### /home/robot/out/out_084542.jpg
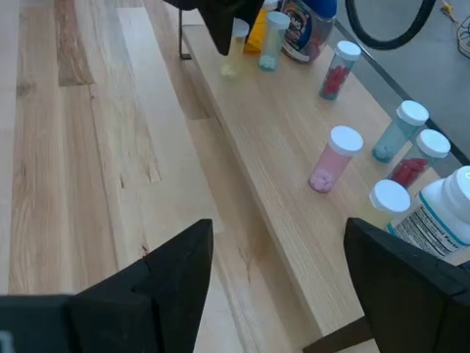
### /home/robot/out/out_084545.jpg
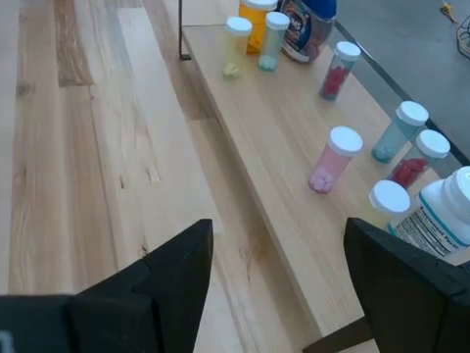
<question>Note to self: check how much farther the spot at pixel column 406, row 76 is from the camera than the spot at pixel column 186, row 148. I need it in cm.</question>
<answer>Estimated 179.4 centimeters.</answer>
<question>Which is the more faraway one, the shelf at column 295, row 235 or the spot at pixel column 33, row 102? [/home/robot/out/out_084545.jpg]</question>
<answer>Probably the spot at pixel column 33, row 102.</answer>
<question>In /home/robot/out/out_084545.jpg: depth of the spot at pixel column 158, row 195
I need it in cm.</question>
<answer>I'd estimate 31.5 centimeters.</answer>
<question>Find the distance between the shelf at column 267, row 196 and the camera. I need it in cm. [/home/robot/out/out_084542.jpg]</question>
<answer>It's roughly 27.6 centimeters from the lens.</answer>
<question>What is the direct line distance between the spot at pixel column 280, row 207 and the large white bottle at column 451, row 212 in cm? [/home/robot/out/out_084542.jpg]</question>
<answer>Estimated: 12.6 centimeters.</answer>
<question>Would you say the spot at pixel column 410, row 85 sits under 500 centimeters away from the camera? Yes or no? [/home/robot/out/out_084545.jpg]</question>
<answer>yes</answer>
